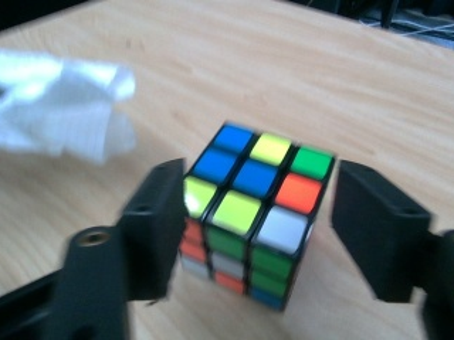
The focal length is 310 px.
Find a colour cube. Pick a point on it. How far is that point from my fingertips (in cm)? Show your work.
Where the fingertips would meet: at (253, 187), depth ≈ 11.2 cm
Colour cube: at (251, 218), depth ≈ 11.5 cm
Ahead = object depth - fingertip depth = 11.5 - 11.2 = 0.3 cm
Right of the fingertips ≈ 0.0 cm
Down from the fingertips ≈ 1.2 cm
Distance = √(ahead² + right² + down²) = √(0.3² + 0.0² + 1.2²) = 1.2 cm
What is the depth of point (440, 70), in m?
0.282
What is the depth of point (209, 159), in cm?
13.4
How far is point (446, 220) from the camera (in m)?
0.176
